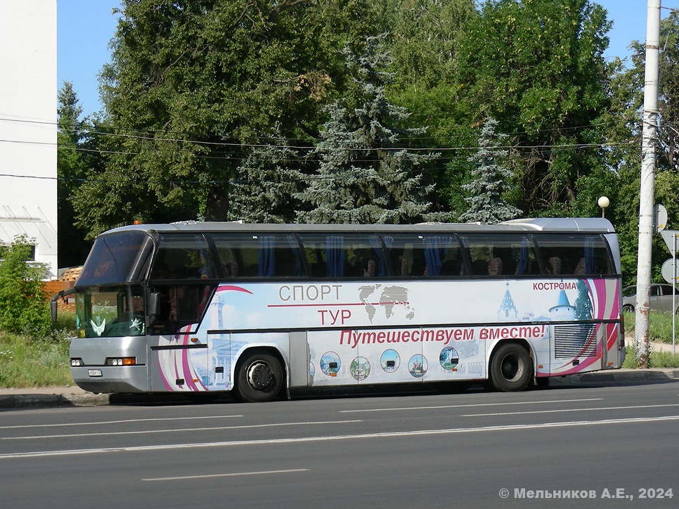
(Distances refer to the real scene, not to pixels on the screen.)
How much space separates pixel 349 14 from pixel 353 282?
23.7m

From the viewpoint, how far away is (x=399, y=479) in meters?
8.85

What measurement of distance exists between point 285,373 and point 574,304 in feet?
21.0

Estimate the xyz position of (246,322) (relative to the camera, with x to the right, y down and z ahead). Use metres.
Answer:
(-1.73, 1.26, 18.06)

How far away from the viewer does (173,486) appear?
8452mm

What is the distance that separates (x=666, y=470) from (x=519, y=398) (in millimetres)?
8673

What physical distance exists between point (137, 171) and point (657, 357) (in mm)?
25437

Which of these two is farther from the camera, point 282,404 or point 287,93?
point 287,93

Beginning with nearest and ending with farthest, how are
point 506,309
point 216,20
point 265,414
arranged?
point 265,414
point 506,309
point 216,20

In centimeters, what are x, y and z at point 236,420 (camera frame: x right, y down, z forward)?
(-152, 243, 1428)

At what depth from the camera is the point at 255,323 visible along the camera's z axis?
18.1m

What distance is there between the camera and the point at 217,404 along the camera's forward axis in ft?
59.6

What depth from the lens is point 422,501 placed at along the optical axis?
7.86 meters

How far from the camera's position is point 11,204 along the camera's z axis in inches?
1665

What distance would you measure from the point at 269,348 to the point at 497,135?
1268 inches

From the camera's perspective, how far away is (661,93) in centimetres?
5031

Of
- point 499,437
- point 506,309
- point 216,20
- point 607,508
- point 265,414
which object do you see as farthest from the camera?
point 216,20

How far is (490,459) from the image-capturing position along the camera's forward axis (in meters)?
10.0

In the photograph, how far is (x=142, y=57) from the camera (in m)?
40.2

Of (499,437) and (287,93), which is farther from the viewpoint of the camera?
(287,93)

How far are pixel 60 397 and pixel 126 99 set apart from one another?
24835 millimetres

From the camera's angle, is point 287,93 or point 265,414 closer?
point 265,414

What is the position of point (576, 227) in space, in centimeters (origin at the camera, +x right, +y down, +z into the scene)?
(513, -59, 2101)
